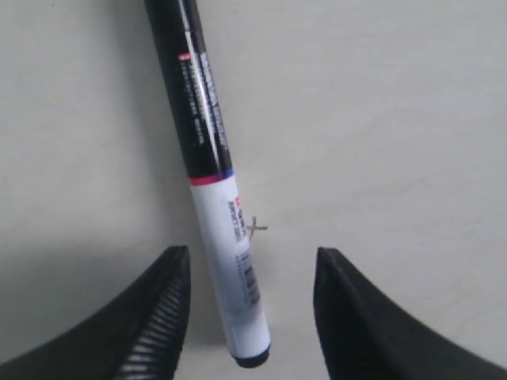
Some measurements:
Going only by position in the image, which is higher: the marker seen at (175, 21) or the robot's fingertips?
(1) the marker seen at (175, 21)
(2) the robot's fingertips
(1) the marker seen at (175, 21)
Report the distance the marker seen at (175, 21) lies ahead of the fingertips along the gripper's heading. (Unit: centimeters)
1.5 centimeters
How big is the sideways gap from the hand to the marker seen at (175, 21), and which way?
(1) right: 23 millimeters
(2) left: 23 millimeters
(2) left: 23 millimeters
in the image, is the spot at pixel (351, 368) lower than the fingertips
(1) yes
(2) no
(1) yes
